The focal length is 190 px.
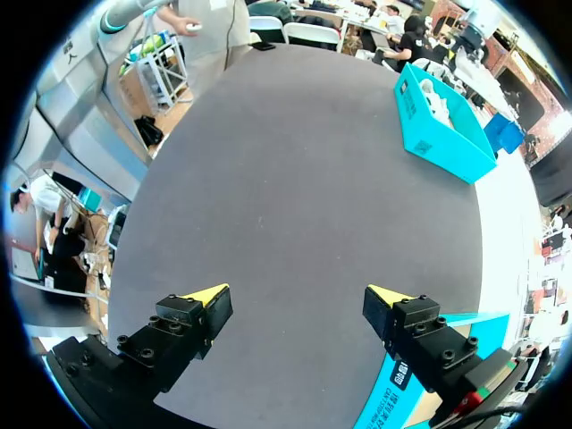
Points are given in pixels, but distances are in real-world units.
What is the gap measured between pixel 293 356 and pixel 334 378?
9.8 cm

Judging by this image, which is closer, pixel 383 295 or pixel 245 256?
pixel 383 295

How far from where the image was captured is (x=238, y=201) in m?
0.352

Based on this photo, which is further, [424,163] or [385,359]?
[424,163]

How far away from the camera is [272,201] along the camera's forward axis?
1.170 ft

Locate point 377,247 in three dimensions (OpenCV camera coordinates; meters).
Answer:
(0.154, 0.053, 0.343)

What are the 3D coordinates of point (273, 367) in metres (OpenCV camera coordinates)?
(-0.044, 0.267, 0.260)

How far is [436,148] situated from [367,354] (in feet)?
1.680

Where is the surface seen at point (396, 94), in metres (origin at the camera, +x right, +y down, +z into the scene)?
(0.363, -0.467, 0.514)

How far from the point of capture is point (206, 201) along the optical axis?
0.347 metres

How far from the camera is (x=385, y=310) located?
0.078 meters

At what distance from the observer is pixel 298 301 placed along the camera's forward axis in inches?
11.95

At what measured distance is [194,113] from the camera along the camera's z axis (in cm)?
42.7

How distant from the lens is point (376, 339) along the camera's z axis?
11.27 inches

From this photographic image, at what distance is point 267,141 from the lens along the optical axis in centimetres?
40.1

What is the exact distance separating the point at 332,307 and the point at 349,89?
2.052ft

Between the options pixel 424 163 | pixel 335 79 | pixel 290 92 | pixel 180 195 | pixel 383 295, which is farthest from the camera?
pixel 335 79

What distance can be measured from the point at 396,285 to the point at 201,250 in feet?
1.255

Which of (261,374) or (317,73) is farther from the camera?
(317,73)

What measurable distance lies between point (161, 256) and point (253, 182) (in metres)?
0.249

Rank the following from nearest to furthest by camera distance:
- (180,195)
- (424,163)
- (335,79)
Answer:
(180,195) < (424,163) < (335,79)

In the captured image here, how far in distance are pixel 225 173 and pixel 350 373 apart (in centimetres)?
47.9

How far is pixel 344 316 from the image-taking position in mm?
299
